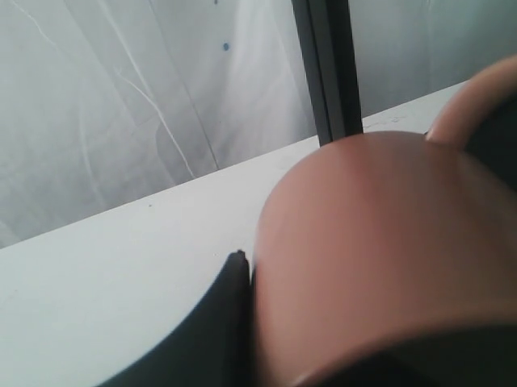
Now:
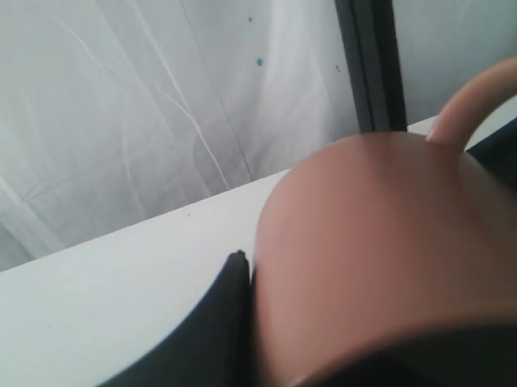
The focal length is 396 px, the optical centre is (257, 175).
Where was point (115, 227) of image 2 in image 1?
[74, 218]
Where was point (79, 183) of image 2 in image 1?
[33, 172]
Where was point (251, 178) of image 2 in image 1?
[217, 167]
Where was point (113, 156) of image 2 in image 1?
[70, 143]
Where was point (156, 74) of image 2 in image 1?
[115, 57]
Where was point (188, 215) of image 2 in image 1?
[151, 205]
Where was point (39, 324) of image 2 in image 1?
out of view
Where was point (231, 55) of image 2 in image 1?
[195, 39]
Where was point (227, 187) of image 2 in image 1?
[192, 176]
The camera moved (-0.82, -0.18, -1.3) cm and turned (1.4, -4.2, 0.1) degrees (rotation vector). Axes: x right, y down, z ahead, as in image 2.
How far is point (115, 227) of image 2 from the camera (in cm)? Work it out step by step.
In image 1: (74, 218)
Lens distortion: small
With the camera's turn undone = (74, 218) rotated by (-1.4, 4.2, -0.1) degrees = (108, 227)
Shift in x = 108 - 115 = -7 px, too small to triangulate
Depth: about 72.7 cm
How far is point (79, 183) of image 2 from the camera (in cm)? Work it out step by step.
In image 1: (33, 172)
Lens distortion: small
With the camera's turn undone = (33, 172) rotated by (-1.4, 4.2, -0.1) degrees = (70, 182)
Shift in x = 70 - 79 = -9 px, too small to triangulate
Depth: about 67.5 cm
